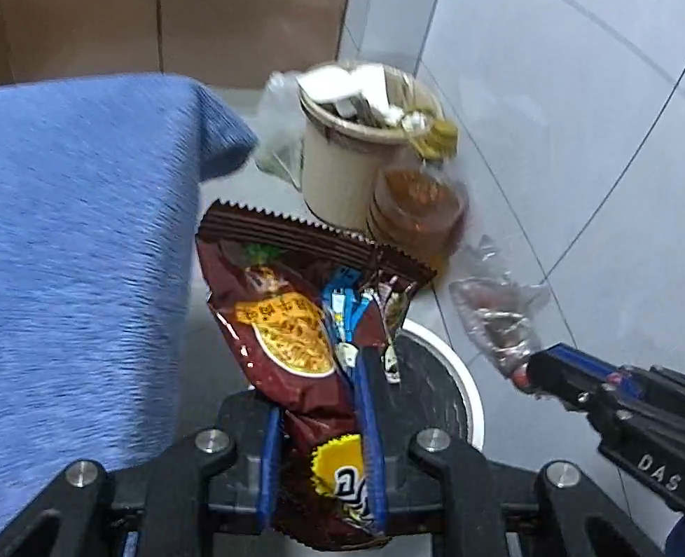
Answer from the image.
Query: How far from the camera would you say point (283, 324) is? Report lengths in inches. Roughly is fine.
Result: That's 4 inches.
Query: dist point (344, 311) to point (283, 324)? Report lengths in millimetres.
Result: Looks like 20 millimetres.
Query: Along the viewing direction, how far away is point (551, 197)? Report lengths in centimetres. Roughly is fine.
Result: It's about 50 centimetres away.
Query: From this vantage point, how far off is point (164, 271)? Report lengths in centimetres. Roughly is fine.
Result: About 26 centimetres.
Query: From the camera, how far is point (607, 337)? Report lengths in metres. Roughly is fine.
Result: 0.41 metres, roughly.
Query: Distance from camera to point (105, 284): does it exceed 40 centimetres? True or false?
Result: false
